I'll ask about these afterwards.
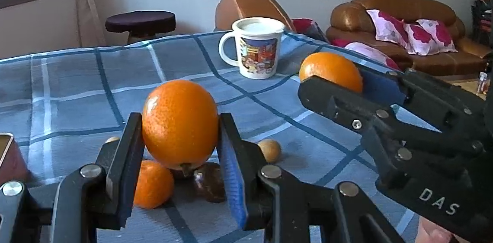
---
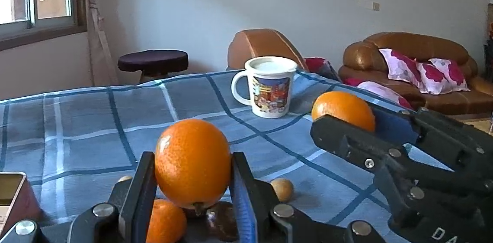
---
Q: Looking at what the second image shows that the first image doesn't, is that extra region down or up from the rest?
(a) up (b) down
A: (a)
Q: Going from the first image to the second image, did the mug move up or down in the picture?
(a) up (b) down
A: (b)
